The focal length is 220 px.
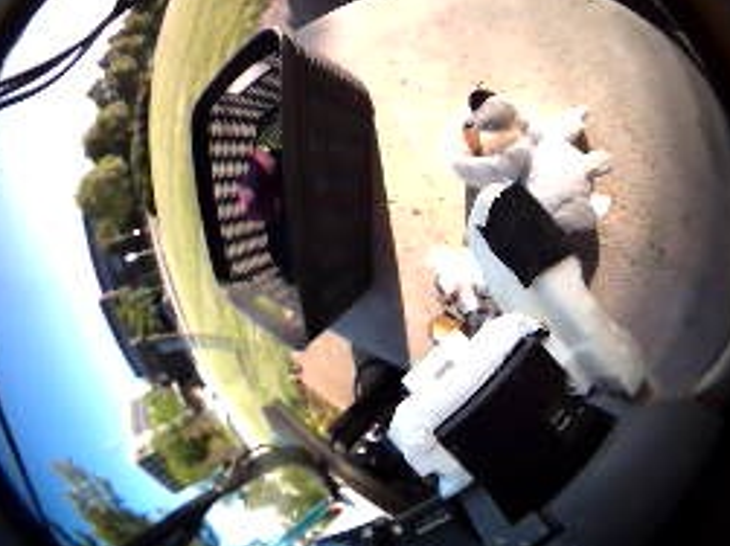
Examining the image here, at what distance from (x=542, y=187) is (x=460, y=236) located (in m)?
0.118

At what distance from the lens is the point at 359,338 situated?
41.9 cm

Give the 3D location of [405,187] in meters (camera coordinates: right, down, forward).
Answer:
(0.050, -0.103, 0.254)

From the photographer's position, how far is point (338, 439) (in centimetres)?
32.4

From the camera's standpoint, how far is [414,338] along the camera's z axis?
0.336 m

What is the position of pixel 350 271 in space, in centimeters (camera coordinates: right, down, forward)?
(-1.8, -0.2, 28.0)

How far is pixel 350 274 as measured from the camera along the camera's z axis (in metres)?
0.281

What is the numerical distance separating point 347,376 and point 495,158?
162.3cm

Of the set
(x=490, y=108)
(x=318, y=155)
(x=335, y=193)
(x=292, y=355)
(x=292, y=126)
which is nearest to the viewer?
(x=490, y=108)

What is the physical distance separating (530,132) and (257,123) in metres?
0.455

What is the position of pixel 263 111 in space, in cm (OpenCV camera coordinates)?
(-19.0, -30.7, 33.0)

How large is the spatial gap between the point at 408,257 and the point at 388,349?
18.6cm

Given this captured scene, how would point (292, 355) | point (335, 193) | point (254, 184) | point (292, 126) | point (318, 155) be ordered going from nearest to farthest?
point (292, 126) < point (318, 155) < point (335, 193) < point (254, 184) < point (292, 355)

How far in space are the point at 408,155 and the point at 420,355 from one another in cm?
29.3

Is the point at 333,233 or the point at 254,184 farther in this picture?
the point at 254,184

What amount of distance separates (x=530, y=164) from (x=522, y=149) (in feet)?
0.044

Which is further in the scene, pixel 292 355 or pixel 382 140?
pixel 292 355

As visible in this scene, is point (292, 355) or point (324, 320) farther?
point (292, 355)

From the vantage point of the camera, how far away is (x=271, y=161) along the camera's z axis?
29.1 cm

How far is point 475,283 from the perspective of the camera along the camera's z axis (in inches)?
6.68

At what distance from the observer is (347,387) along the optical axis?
1572mm

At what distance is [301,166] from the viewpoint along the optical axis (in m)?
0.170

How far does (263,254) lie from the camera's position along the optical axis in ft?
1.543
